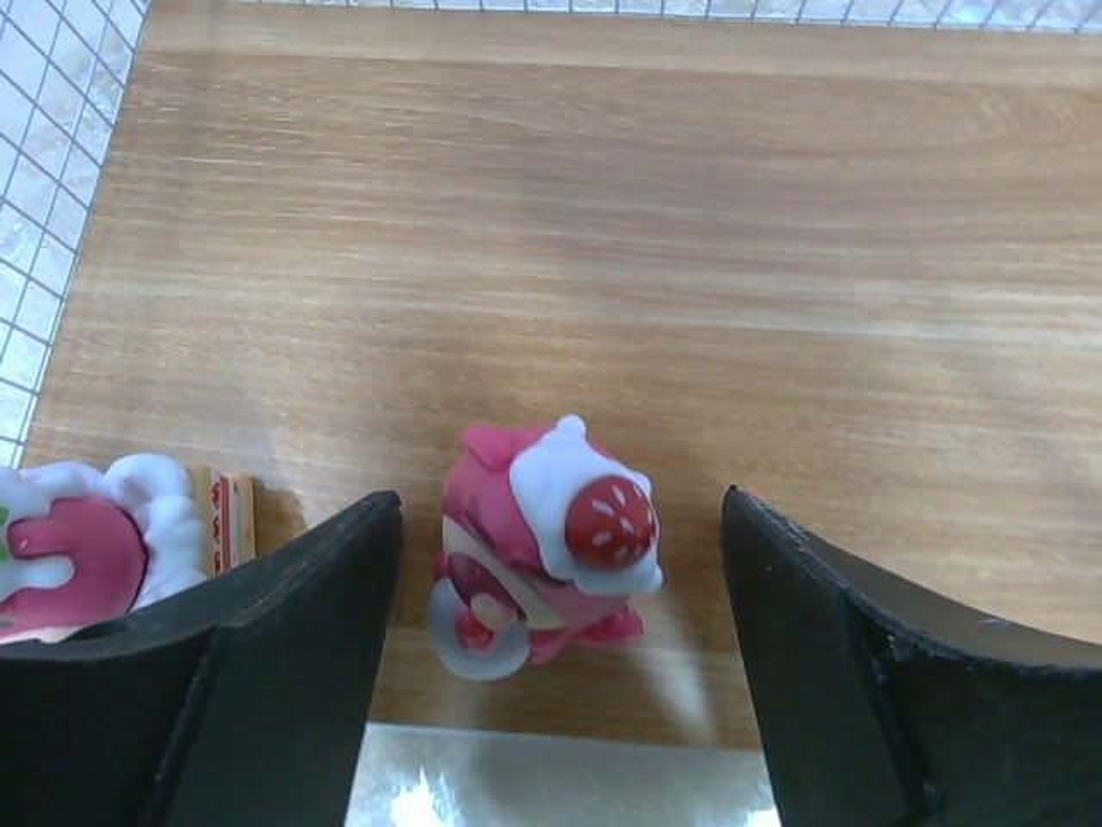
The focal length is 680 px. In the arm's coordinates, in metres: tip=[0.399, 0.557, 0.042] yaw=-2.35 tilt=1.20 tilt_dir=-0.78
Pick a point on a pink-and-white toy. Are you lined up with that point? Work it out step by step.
Pink-and-white toy: at (544, 559)
Going straight down, the gripper lands at: (558, 505)
Gap right in the image ≈ -0.001 m
Gap up in the image ≈ -0.018 m
Image right, in the arm's axes = (cos(yaw), sin(yaw)) = (cos(-2.35), sin(-2.35)) = (-0.703, -0.711)
Image up, in the arm's axes = (-sin(yaw), cos(yaw)) = (0.711, -0.703)
Move = gap right × image right + gap up × image up = -0.001 × (-0.703, -0.711) + (-0.018) × (0.711, -0.703) = (-0.012, 0.013) m
Target = tip + move = (0.399, 0.557) + (-0.012, 0.013) = (0.387, 0.570) m
Length of the move = √((-0.012)² + 0.013²) = 0.018 m
Lined up (within 0.02 m)? 0.018 < 0.02, so yes
